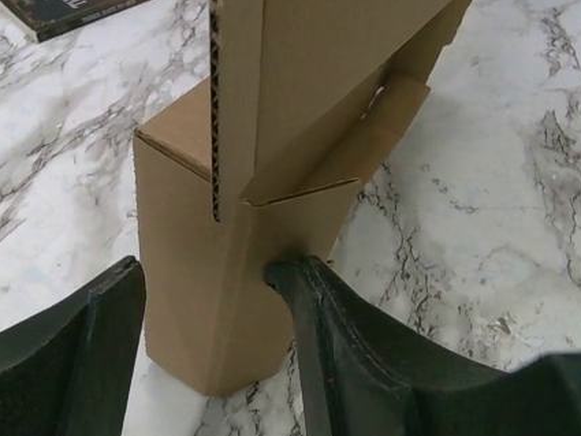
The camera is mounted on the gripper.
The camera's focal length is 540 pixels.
(1) What is the depth value of the point at column 373, row 347 in cm? Return JSON.
Solution: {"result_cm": 8.5}
(2) I'd like the distance from the camera to the point at column 466, row 29. I need it in cm. Return JSON.
Solution: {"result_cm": 41.8}
(3) Which one's further back, the point at column 120, row 131 or the point at column 298, row 336? Return JSON.
Solution: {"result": "point at column 120, row 131"}
(4) What's the 3D distance the point at column 472, row 18 to the point at column 120, row 131 in cm? Return JSON.
Solution: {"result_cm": 28.8}
(5) Do you think the point at column 416, row 274 or the point at column 472, row 18 is closer to the camera? Return JSON.
Solution: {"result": "point at column 416, row 274"}
(6) How far does the point at column 491, row 26 lie from the point of view of this shot in cm? Return JSON.
Solution: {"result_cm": 42.1}
(7) How far does the point at column 298, row 336 sit from the point at column 491, row 26 in cm? Return JSON.
Solution: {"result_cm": 36.9}
